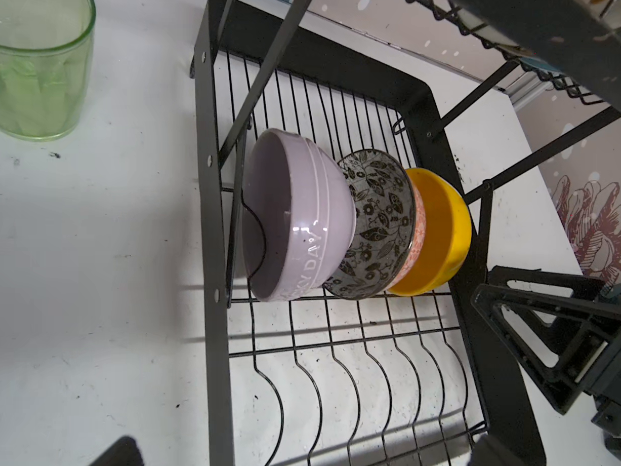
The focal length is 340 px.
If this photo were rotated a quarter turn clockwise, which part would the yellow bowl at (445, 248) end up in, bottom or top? bottom
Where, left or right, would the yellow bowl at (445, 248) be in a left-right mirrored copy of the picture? left
